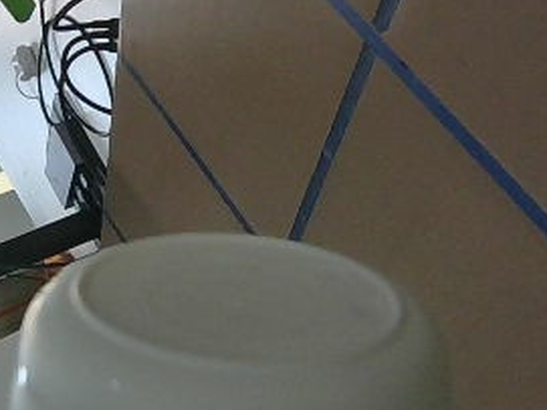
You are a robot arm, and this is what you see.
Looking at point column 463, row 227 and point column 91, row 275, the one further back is point column 463, row 227.
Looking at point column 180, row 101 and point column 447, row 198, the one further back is point column 180, row 101.
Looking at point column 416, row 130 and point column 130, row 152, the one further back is point column 130, row 152.
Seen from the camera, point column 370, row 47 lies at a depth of 19 inches.
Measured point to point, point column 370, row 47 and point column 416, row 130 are 2 inches apart.
